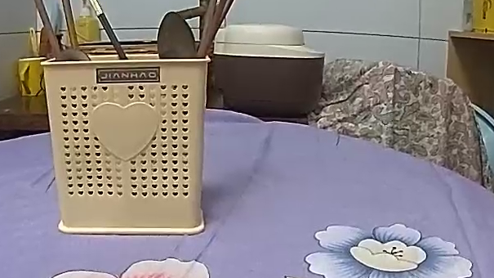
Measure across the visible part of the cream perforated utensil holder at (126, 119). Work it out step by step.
Actual size ≈ 13.0 cm
Edges: (52, 145), (202, 145)
Size in the image = 202 − 52 = 150 px
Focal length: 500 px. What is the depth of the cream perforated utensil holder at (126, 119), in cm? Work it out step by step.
Depth = focal length × actual size ÷ size in the image = 500 × 13.0 ÷ 150 = 43.3 cm
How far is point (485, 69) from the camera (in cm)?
135.8
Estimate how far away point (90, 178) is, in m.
0.440
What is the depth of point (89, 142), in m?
0.428
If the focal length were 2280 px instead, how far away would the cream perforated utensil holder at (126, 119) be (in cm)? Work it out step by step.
Depth = focal length × actual size ÷ size in the image = 2280 × 13.0 ÷ 150 = 197.6 cm
